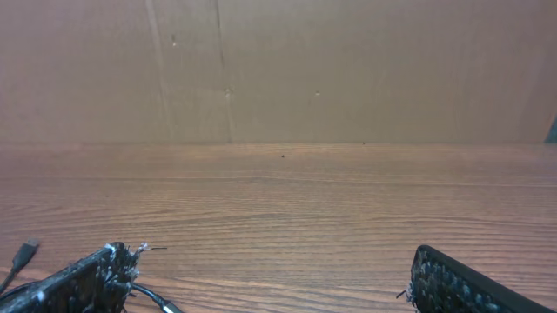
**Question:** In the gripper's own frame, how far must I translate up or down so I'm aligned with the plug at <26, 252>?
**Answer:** Shift 190 mm down.

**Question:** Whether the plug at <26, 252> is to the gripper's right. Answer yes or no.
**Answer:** No.

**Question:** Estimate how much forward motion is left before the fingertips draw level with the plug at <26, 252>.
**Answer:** About 199 mm, forward only.

